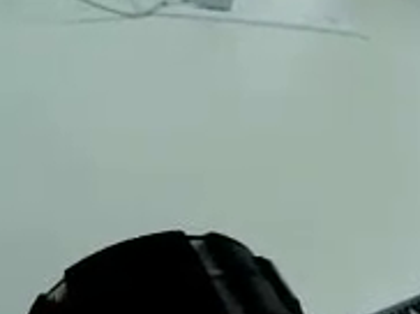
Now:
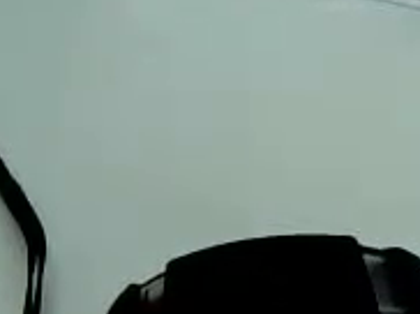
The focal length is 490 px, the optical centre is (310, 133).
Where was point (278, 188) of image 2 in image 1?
[112, 202]
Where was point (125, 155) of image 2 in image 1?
out of view
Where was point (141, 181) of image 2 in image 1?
[2, 217]
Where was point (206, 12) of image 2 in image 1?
[20, 50]
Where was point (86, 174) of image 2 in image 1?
out of view
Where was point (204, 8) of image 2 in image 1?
[18, 46]
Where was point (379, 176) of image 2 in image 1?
[193, 178]
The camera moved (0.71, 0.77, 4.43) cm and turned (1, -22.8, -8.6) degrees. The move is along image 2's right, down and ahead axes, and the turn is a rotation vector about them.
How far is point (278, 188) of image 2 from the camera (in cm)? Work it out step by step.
In image 1: (112, 202)
Lens distortion: too large to triangulate
Estimated depth ≈ 21.9 cm
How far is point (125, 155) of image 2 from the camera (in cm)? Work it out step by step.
In image 1: out of view, so can't triangulate
Estimated depth ≈ 21.0 cm
